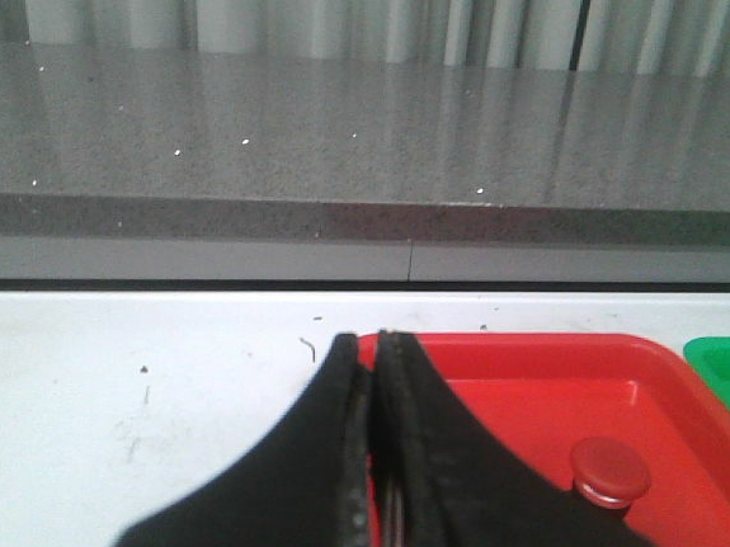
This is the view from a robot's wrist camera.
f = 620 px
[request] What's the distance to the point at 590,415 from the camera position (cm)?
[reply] ~46.1 cm
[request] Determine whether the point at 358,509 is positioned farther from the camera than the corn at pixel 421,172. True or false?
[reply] I don't see any corn in this image.
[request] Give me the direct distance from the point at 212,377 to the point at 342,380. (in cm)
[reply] ~40.2 cm
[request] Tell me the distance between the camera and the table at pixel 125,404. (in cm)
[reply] ~45.3 cm
